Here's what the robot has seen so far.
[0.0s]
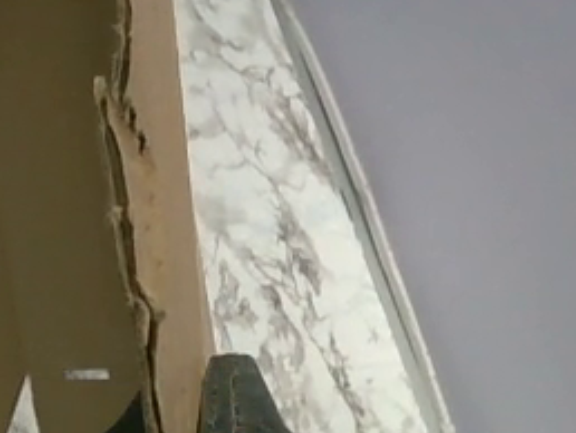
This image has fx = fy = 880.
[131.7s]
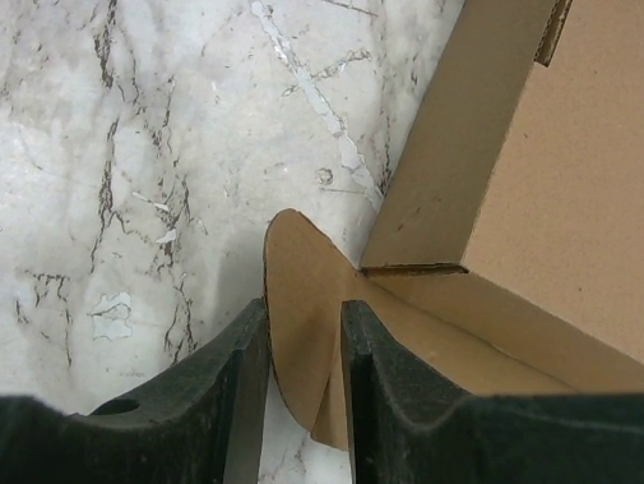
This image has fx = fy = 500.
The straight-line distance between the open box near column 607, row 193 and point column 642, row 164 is 0.7 inches.
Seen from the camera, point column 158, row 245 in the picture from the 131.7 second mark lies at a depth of 6.2 inches.
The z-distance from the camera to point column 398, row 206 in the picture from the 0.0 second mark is 36.5 inches.
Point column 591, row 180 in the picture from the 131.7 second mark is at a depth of 5.4 inches.
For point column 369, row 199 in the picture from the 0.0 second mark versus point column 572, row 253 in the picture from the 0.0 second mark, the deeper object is point column 369, row 199 in the picture from the 0.0 second mark.
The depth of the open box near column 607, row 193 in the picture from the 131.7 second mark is 5.5 inches.
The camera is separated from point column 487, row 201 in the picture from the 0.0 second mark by 32.3 inches.
